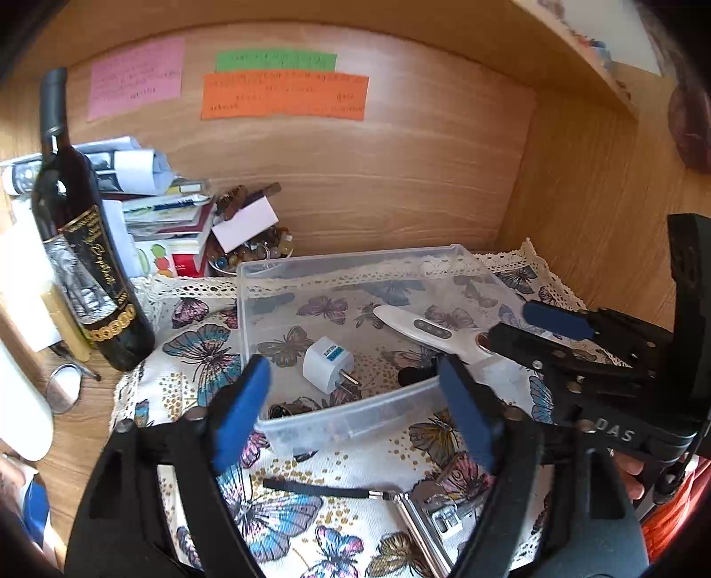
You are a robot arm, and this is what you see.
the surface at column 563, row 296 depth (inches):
14.0
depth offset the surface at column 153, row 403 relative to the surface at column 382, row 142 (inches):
-6.4
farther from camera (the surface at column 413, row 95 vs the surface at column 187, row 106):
surface at column 413, row 95
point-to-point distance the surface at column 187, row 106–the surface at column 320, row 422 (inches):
14.1
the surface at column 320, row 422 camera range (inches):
5.5
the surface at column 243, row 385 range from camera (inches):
3.4
